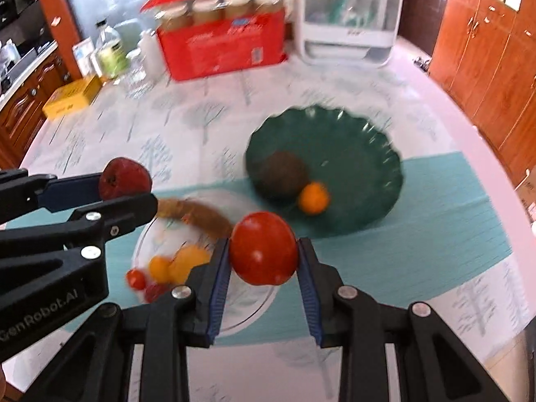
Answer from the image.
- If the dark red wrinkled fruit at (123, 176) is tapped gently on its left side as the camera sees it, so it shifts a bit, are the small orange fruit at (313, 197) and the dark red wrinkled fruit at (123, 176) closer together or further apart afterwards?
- closer together
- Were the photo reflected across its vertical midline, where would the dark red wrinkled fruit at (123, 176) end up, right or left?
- right
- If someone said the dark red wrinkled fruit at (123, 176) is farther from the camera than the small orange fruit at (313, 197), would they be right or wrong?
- wrong
